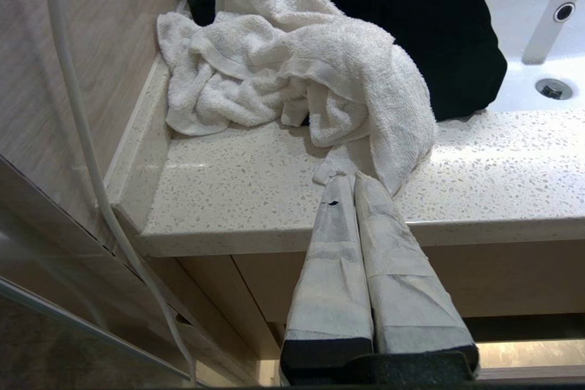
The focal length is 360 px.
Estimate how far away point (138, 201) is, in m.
0.287
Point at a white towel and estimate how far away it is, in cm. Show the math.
Pixel: (282, 53)
Opposite edges: (157, 31), (435, 131)
Span in pixels = sqrt((435 - 157)^2 + (131 - 31)^2) = 295 px
Physical span ≈ 29.0 cm
Depth = focal length * physical span / span in pixels = 360 * 29.0 / 295 = 35.4 cm
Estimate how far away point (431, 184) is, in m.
0.315
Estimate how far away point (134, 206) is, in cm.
28.1
